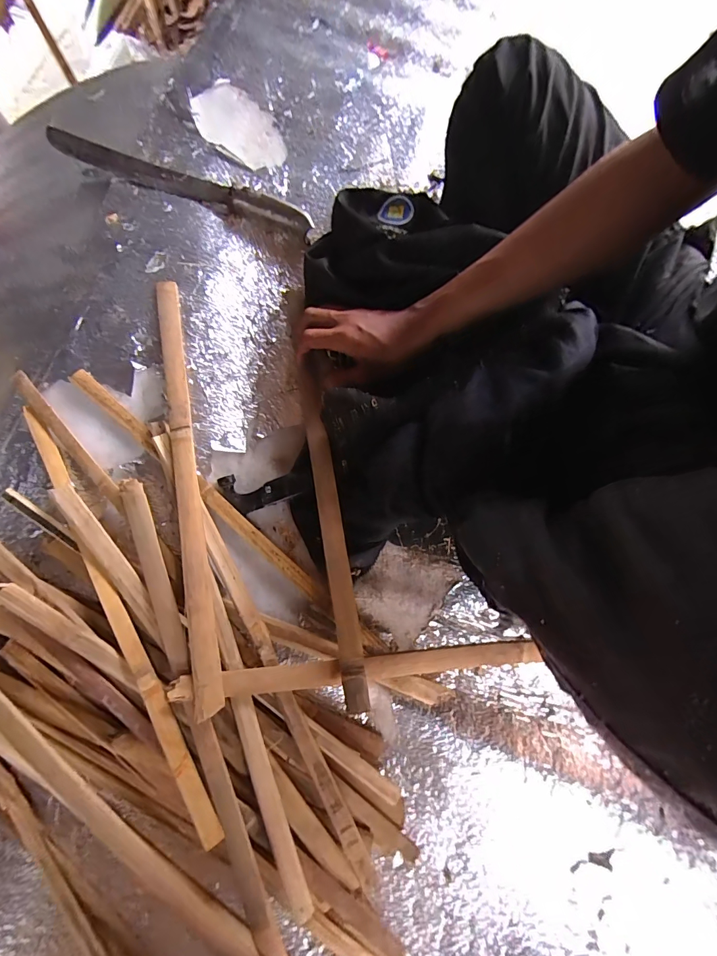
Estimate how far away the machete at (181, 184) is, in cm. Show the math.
Opposite edges: (45, 135), (316, 229)
Real size: about 41.1 cm
Size in pixels = sqrt((316 - 45)^2 + (229 - 135)^2) = 287 px
Focal length: about 400 px
Depth = focal length * real size / size in pixels = 400 * 41.1 / 287 = 57.3 cm
